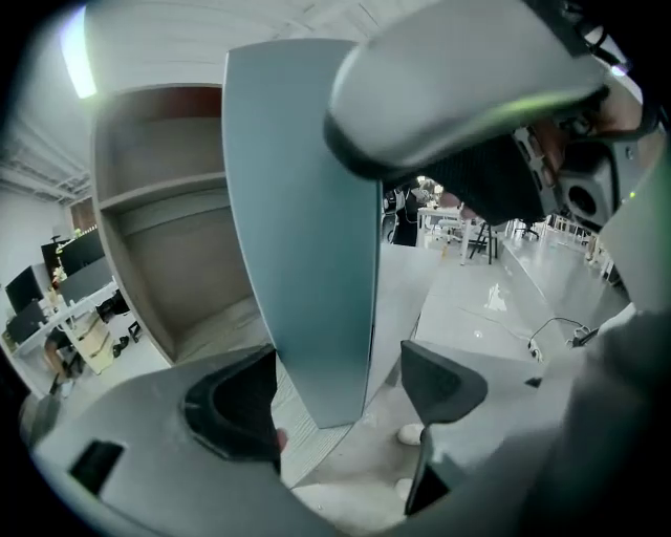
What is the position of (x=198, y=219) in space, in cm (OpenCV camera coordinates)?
(-35.6, -12.0, 32.4)

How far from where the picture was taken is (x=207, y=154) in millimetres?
296

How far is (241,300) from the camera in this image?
0.450 metres

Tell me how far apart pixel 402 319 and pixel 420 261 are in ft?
1.170

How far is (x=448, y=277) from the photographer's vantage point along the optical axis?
75.45 inches

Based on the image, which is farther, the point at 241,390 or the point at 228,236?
the point at 228,236

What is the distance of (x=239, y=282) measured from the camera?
0.445 m

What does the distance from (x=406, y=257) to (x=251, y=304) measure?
61.6cm

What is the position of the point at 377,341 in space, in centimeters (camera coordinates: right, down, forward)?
(8.0, 14.6, 28.4)

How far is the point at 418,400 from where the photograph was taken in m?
0.062

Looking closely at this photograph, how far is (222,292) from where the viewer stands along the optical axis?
0.407 metres

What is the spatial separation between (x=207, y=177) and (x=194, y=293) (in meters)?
0.302

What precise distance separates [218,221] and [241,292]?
0.732ft

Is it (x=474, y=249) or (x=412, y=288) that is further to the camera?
(x=474, y=249)

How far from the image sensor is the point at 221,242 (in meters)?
0.386

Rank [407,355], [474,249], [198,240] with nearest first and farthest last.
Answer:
[407,355]
[198,240]
[474,249]

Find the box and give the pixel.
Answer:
(298,262)

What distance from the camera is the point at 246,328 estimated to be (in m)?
0.336
